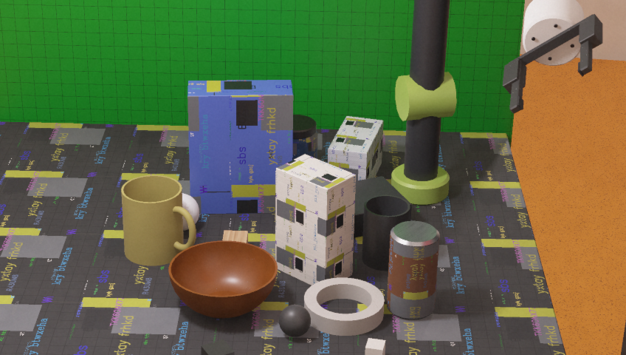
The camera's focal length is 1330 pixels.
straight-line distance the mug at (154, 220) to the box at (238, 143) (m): 0.2
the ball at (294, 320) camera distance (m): 1.7
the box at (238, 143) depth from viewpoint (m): 2.0
